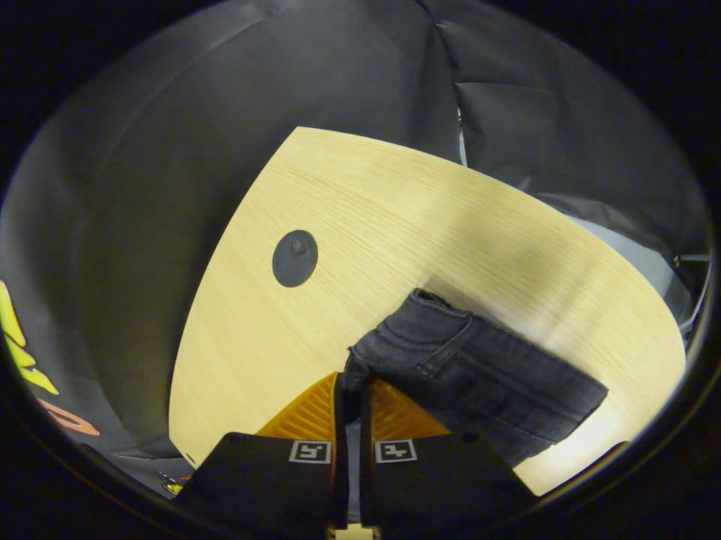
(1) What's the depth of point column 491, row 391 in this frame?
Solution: Approximately 11.0 cm.
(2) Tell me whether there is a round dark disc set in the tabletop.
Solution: Yes, there is a round dark disc in the tabletop.
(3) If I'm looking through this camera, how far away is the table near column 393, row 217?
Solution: Approximately 18.0 cm.
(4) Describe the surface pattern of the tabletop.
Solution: light wood grain
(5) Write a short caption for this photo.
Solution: A gripper reaches toward a folded dark garment on a light wooden table.
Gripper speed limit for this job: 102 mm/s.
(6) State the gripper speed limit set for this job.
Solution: 102 mm/s
